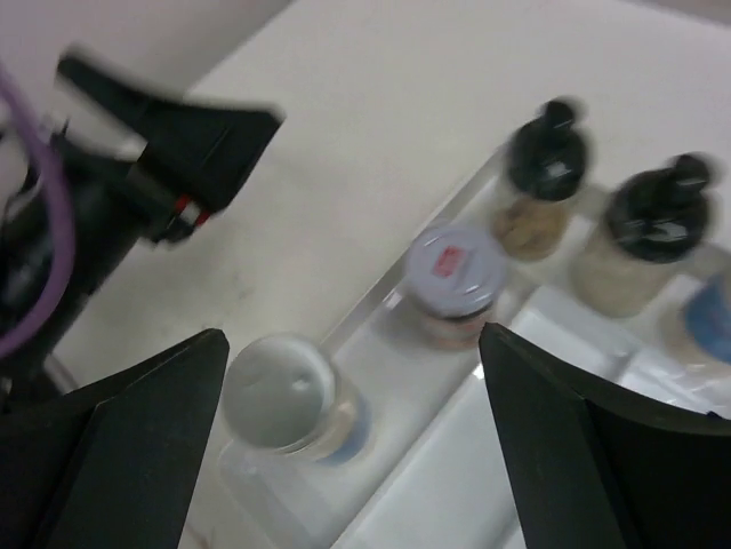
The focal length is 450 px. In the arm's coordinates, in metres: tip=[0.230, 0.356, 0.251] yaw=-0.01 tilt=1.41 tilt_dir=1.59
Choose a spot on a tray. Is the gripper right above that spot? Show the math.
Tray: pixel (303, 503)
Where the gripper would land: (416, 452)
Error right in the picture ≈ -0.088 m
Error up in the picture ≈ -0.034 m
Picture right, in the arm's axes = (cos(yaw), sin(yaw)) = (cos(-0.01), sin(-0.01)) = (1.000, -0.010)
Picture up, in the arm's axes = (-sin(yaw), cos(yaw)) = (0.010, 1.000)
Move = error right × picture right + error up × picture up = -0.088 × (1.000, -0.010) + (-0.034) × (0.010, 1.000) = (-0.088, -0.033) m
New position = tip + move = (0.230, 0.356) + (-0.088, -0.033) = (0.142, 0.323) m
Distance to move = √((-0.088)² + (-0.033)²) = 0.094 m
Lined up (within 0.02 m)? 0.094 ≥ 0.02, so no
